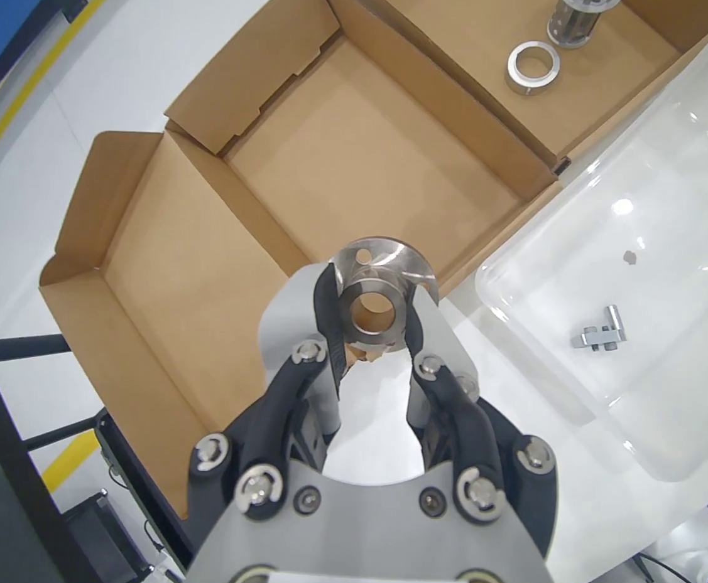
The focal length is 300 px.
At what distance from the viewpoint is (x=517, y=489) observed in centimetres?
6.5

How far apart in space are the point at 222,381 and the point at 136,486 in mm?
474

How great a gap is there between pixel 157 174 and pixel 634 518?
1.920 feet

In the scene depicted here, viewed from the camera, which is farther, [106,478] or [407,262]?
[106,478]

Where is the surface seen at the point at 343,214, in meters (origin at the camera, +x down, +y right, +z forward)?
(-0.082, -0.011, 0.318)

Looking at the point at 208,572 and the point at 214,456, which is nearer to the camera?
the point at 208,572

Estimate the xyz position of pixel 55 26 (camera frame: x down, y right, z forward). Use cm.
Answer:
(-102.2, -115.1, 100.8)

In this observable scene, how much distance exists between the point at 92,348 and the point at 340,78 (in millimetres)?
398

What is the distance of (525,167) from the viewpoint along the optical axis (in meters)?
0.25

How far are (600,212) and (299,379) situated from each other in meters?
0.33

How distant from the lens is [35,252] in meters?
0.99

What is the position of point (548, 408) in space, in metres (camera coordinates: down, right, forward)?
(0.111, 0.185, 0.279)

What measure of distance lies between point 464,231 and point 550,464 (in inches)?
9.99

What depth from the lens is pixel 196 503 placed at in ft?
0.21

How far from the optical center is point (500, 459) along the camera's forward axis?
0.07 metres

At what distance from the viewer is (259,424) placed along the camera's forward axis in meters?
0.07

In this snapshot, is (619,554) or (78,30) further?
(78,30)

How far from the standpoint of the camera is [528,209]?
22.6 cm

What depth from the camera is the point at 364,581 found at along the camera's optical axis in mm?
49

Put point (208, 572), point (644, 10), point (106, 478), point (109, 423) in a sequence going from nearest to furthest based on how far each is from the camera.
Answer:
point (208, 572) → point (644, 10) → point (109, 423) → point (106, 478)

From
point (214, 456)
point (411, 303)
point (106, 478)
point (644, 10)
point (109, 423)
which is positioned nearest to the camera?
point (214, 456)

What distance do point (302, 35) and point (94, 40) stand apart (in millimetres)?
1236

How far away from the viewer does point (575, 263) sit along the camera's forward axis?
0.907 feet
